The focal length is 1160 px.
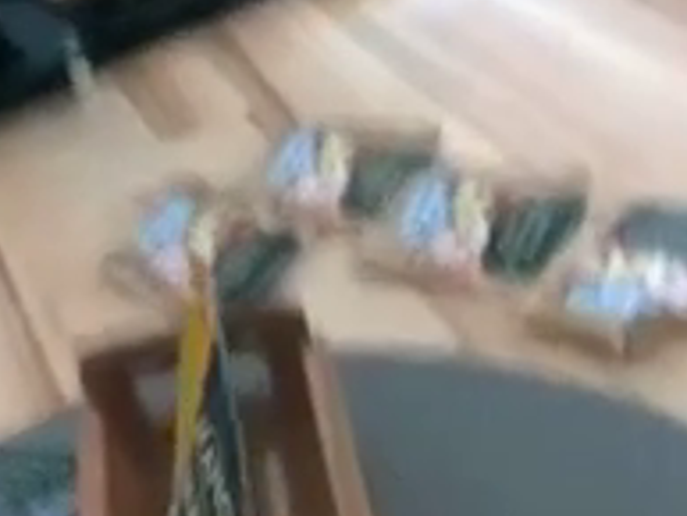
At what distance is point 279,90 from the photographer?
1.909ft

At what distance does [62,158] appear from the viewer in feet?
1.869

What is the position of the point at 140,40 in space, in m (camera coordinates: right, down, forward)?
(-0.114, -0.119, 0.648)

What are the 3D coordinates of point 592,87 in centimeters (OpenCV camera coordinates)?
(10.3, -7.1, 53.1)

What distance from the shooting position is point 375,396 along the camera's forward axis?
398 mm

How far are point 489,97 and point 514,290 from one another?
136 millimetres

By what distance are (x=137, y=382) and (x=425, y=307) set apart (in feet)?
0.432

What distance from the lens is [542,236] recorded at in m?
0.449

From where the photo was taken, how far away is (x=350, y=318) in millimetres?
437

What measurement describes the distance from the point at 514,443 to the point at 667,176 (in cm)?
14.9

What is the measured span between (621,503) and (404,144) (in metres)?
0.212

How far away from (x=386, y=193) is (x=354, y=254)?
0.035 m

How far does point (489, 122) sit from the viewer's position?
1.719 feet

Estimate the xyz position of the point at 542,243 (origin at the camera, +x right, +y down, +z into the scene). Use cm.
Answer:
(7.1, -0.4, 44.6)

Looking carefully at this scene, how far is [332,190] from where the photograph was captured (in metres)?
0.494

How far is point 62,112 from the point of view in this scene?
2.002 feet

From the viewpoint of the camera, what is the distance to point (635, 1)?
583 millimetres
